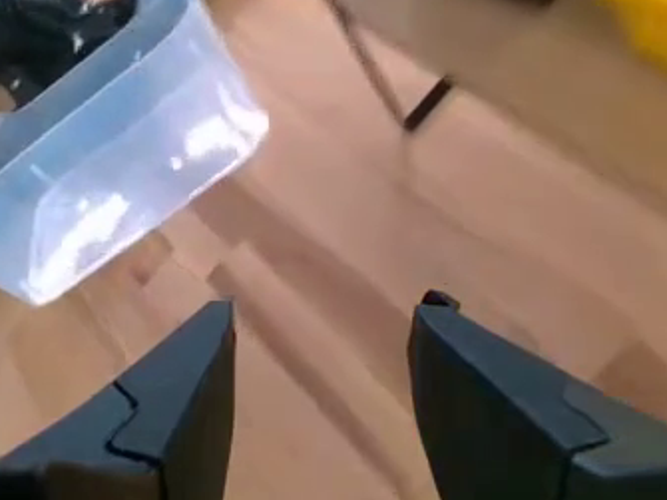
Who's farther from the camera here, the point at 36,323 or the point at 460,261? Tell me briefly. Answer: That's the point at 36,323.
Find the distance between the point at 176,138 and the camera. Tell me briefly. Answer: About 0.34 metres from the camera.
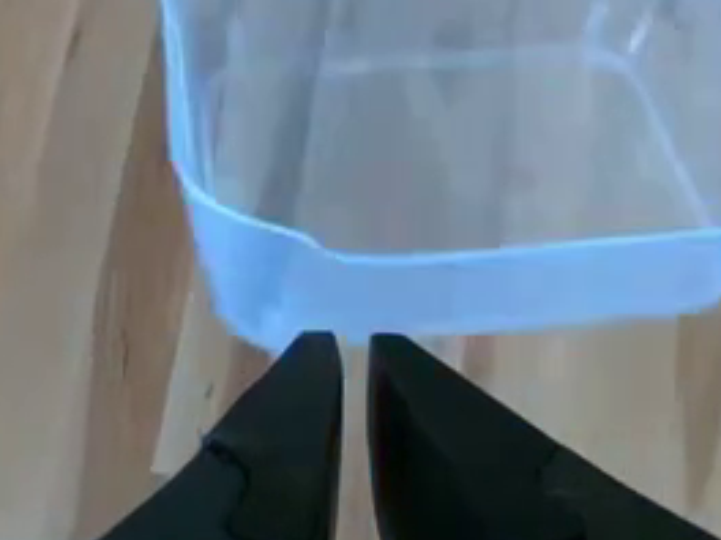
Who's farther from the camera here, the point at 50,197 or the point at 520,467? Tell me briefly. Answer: That's the point at 50,197.
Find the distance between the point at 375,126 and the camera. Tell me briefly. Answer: About 0.44 metres from the camera.
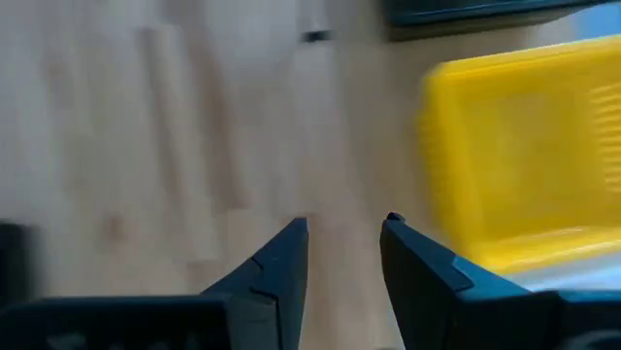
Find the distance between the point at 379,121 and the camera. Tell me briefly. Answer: About 0.38 metres from the camera.
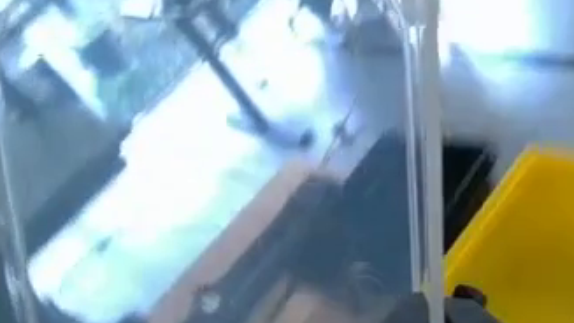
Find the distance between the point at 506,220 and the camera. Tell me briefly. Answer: About 0.37 metres from the camera.
